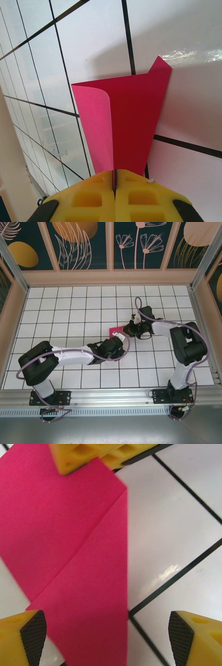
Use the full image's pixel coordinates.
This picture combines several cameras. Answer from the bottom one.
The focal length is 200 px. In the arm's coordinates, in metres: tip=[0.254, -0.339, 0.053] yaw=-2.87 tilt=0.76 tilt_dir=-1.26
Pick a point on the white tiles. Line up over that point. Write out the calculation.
White tiles: pixel (194, 527)
Going straight down, the gripper lands at: (108, 616)
Error right in the picture: about 0.066 m
Error up in the picture: about 0.065 m
Picture right, in the arm's axes = (cos(yaw), sin(yaw)) = (cos(-2.87), sin(-2.87)) = (-0.963, -0.268)
Picture up, in the arm's axes = (-sin(yaw), cos(yaw)) = (0.268, -0.963)
Move = error right * picture right + error up * picture up = 0.066 * (-0.963, -0.268) + 0.065 * (0.268, -0.963) = (-0.046, -0.080) m
Target = tip + move = (0.254, -0.339) + (-0.046, -0.080) = (0.208, -0.419) m
Distance to move = sqrt((-0.046)^2 + (-0.080)^2) = 0.092 m
Lined up to begin with (within 0.02 m)? 0.092 >= 0.02, so no
